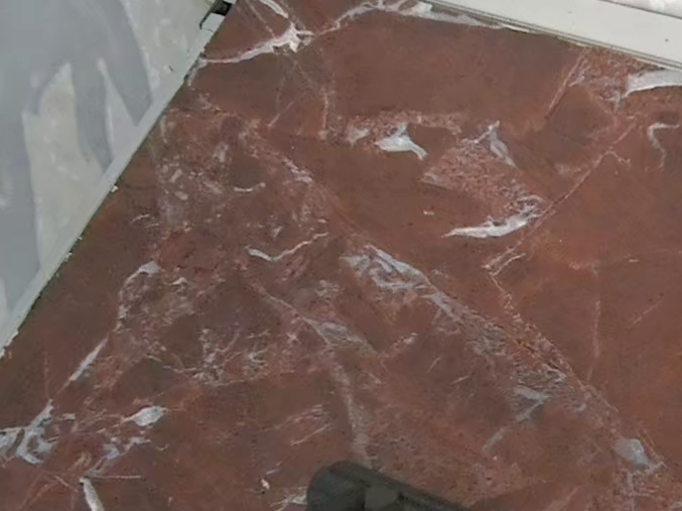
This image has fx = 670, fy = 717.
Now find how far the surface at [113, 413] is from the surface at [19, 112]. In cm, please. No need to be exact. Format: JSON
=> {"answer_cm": 18}
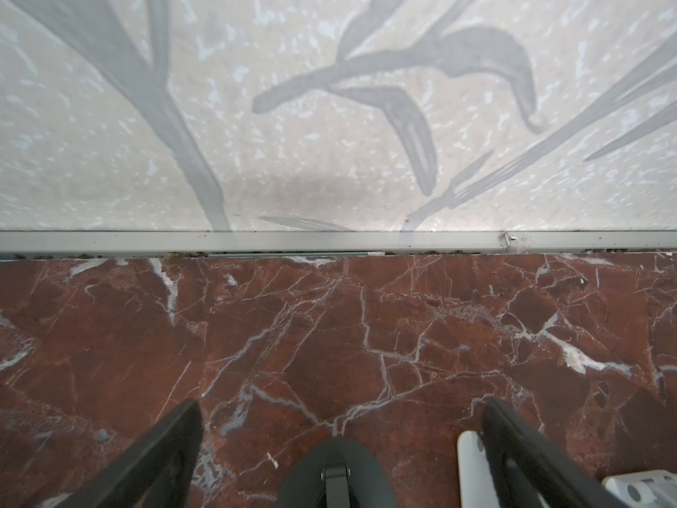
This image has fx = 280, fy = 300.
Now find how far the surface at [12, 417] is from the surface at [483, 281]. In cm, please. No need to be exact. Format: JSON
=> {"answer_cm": 41}
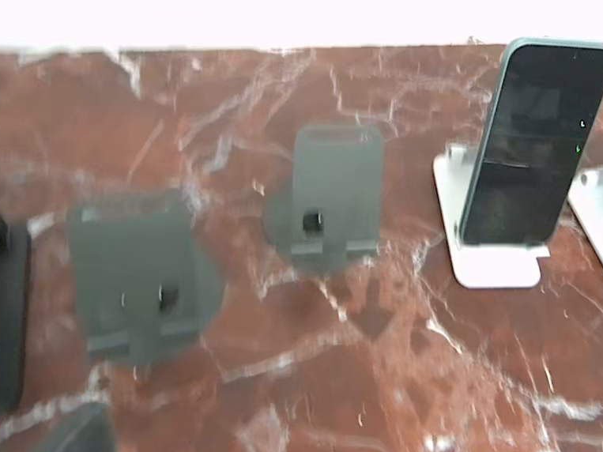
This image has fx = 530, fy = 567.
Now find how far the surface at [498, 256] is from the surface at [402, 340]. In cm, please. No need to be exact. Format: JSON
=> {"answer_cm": 9}
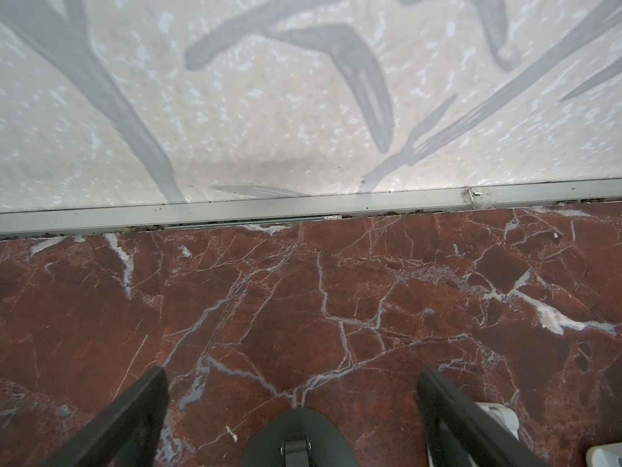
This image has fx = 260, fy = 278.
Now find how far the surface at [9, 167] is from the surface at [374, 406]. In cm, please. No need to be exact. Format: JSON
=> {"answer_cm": 35}
